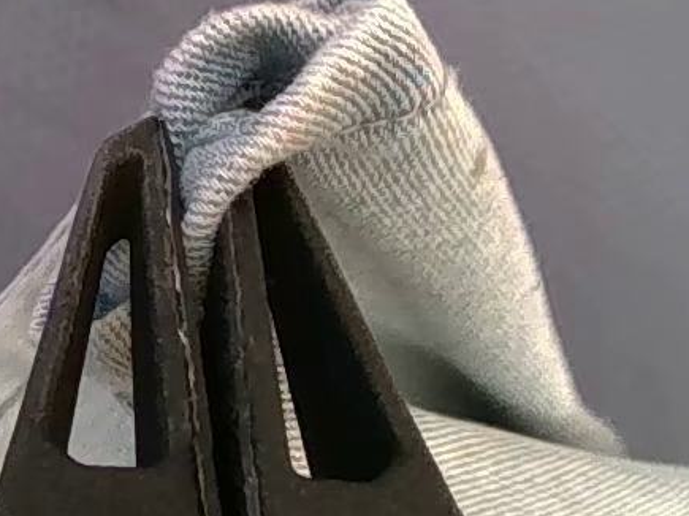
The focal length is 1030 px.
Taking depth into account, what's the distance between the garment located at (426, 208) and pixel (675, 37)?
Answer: 17.4 inches
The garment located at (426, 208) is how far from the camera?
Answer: 5.8 inches
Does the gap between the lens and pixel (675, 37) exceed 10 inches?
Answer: yep
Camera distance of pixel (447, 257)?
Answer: 6.2 inches
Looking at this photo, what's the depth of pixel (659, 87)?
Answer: 21.0 inches
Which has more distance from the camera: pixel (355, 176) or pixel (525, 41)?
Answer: pixel (525, 41)
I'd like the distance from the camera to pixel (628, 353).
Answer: 18.6 inches
